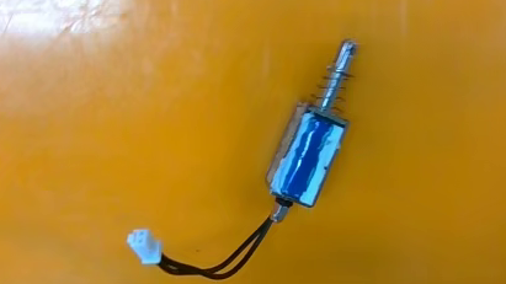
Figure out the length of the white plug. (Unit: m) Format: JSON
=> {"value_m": 0.014}
